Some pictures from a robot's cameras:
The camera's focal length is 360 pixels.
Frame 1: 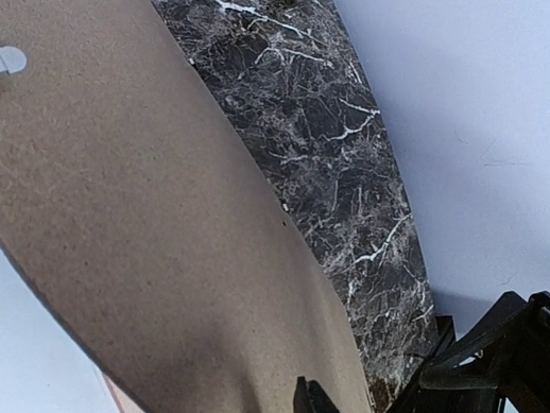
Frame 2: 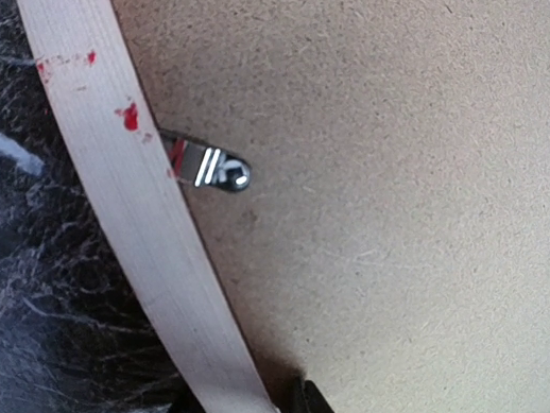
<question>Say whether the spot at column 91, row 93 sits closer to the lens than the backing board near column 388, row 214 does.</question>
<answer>Yes.</answer>
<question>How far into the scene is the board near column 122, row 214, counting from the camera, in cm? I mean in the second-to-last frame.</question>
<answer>8.9</answer>
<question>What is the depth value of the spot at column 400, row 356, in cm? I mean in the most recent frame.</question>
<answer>10.9</answer>
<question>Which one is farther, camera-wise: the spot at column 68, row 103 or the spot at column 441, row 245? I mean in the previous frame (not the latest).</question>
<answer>spot at column 441, row 245</answer>
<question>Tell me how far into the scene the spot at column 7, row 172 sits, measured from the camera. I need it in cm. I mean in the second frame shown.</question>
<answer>6.6</answer>
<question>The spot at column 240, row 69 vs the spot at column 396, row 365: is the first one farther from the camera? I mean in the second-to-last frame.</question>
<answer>No.</answer>
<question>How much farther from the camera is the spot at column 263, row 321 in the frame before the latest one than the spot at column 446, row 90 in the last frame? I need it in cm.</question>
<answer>5.2</answer>
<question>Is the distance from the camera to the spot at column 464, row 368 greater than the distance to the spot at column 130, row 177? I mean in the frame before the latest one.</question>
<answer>Yes.</answer>
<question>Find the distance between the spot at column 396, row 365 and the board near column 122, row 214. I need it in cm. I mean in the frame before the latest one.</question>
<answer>49.2</answer>
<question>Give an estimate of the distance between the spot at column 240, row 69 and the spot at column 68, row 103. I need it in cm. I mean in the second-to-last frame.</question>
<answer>30.1</answer>
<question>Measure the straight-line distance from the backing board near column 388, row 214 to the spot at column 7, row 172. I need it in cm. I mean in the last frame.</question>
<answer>9.4</answer>
